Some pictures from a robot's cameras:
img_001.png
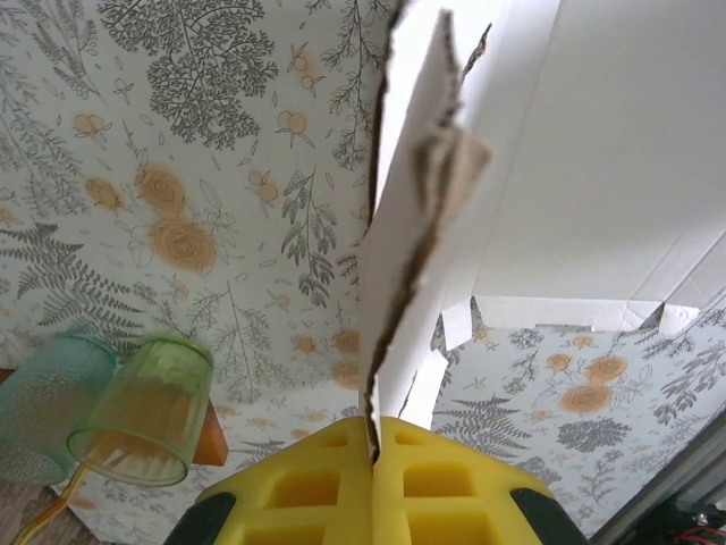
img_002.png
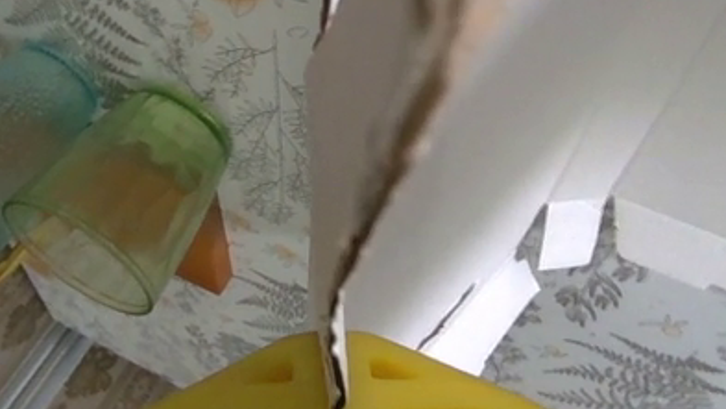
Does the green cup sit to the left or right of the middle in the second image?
Left
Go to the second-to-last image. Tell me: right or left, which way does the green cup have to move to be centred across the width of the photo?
Right
